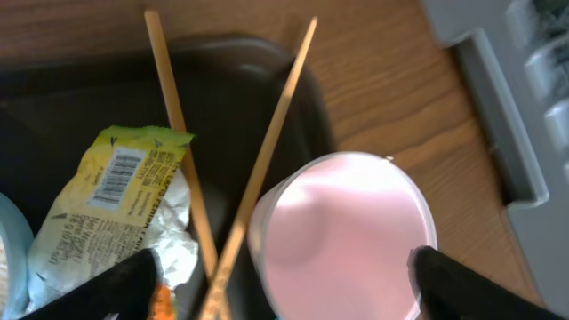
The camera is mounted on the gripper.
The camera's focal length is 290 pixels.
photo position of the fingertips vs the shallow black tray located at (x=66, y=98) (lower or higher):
Lower
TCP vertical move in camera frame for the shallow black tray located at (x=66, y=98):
Up
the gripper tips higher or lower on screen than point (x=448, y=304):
Higher
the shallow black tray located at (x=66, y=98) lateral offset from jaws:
125 mm left
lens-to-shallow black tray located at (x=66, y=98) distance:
164 mm
